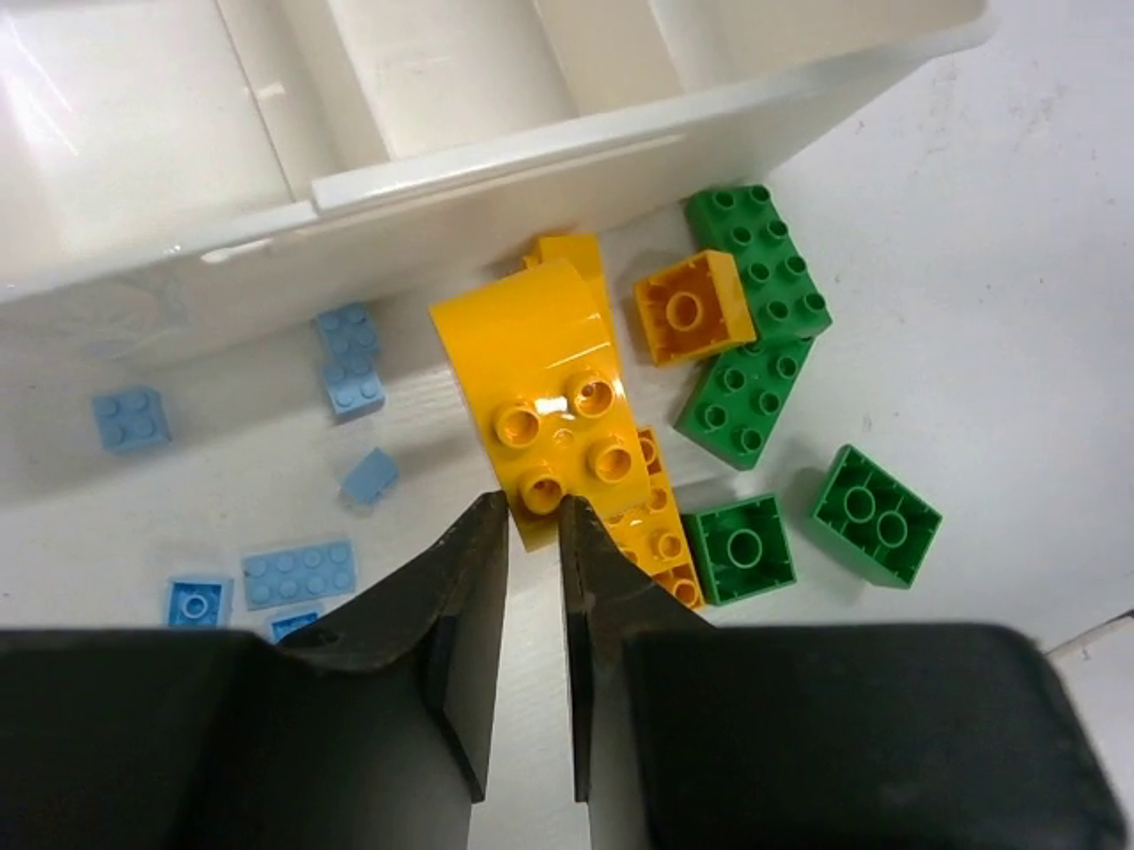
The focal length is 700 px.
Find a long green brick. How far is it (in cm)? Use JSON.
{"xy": [737, 222], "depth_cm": 25.7}
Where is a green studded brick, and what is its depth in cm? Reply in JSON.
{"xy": [737, 540], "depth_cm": 23.9}
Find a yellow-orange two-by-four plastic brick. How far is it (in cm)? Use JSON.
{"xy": [528, 346], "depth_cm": 14.4}
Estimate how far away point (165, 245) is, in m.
0.130
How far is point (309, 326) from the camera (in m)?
0.224
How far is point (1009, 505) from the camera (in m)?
0.293
